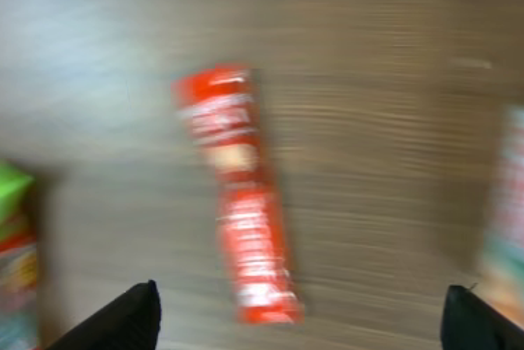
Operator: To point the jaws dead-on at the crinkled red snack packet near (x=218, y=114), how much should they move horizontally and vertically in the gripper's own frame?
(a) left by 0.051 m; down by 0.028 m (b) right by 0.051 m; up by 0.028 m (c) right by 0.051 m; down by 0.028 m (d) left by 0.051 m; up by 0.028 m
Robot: (a)
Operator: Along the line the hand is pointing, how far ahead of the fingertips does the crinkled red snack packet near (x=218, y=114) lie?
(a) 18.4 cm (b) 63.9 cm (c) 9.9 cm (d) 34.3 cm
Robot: (a)
